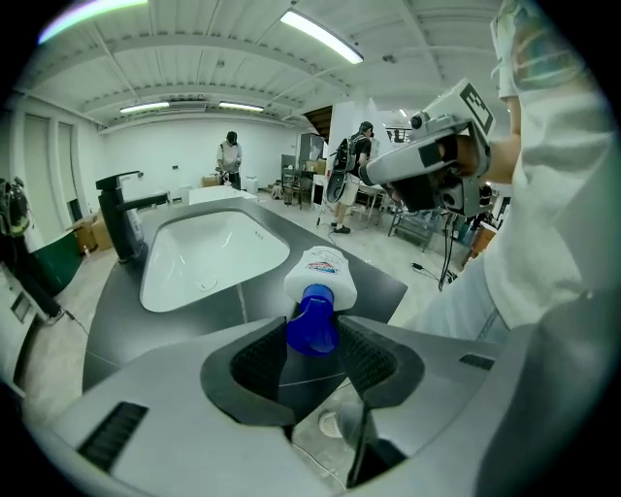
The estimated depth of the white bottle @ x=321, y=274 from the camera is 0.13 meters.
From the viewpoint, the point at x=271, y=132 is farther than the point at x=309, y=226 by approximately 1.82 meters.
The point at x=273, y=180 lies at roughly 5.23 meters from the camera.
The z-distance from the camera to the point at x=311, y=370 is 0.12 meters.
